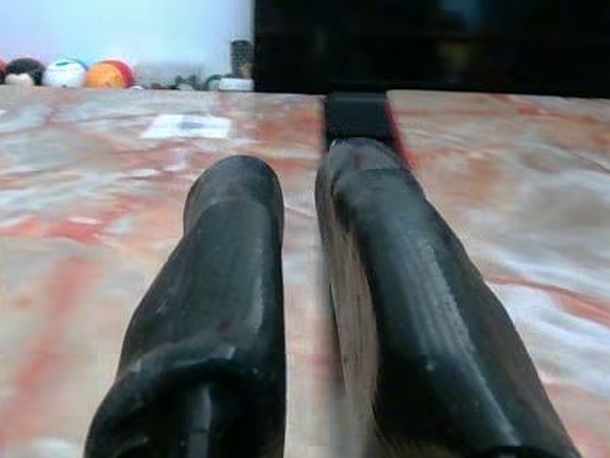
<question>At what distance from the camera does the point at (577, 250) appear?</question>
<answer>Maybe 419mm.</answer>
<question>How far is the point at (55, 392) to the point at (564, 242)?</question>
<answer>Around 353mm.</answer>
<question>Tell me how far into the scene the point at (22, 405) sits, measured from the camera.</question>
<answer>About 266mm from the camera.</answer>
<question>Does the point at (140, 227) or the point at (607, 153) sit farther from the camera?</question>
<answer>The point at (607, 153) is more distant.</answer>
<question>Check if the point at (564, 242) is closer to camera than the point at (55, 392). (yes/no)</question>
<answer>no</answer>
